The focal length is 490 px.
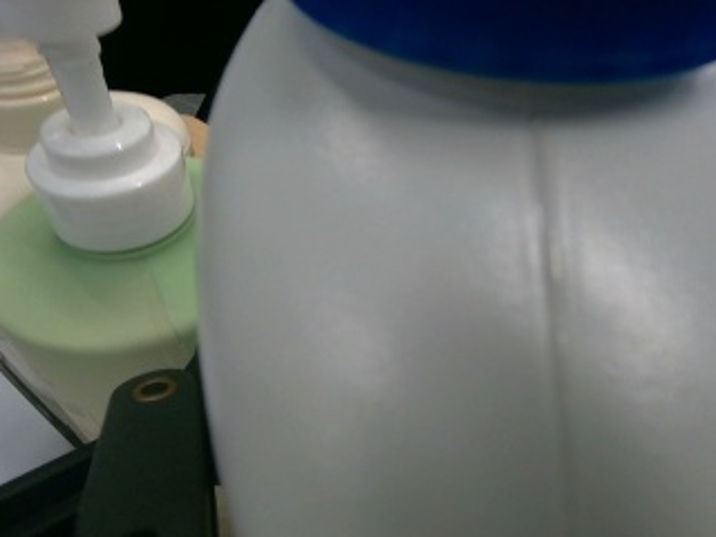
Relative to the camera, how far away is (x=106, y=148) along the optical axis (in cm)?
11.4

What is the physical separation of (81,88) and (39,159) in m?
0.024

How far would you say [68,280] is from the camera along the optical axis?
125 mm

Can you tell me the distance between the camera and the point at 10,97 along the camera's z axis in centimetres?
14.9

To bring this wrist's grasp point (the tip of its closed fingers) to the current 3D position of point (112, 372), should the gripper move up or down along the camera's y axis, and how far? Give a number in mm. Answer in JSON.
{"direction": "down", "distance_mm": 19}

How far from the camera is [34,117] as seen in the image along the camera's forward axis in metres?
0.153

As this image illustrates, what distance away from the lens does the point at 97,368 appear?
0.397ft

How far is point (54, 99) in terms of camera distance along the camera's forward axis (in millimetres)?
153

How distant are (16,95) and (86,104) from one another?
0.059m

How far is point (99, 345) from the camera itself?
11.8 cm

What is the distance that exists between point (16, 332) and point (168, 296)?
0.034 meters

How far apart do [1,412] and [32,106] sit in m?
0.227

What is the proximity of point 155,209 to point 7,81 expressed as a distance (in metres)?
0.071

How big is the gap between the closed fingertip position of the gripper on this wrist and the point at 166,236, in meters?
0.068

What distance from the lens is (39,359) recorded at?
122 mm

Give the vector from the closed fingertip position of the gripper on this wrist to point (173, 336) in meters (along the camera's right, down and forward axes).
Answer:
(-0.058, 0.010, 0.005)

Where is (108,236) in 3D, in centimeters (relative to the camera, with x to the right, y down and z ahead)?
(-6.1, -0.8, 12.2)

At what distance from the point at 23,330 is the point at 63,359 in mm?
11

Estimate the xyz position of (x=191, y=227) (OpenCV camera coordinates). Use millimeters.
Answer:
(-45, -11, 134)

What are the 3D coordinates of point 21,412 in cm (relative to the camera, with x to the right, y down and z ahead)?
(-19.9, 8.6, 29.6)

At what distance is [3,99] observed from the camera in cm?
14.9
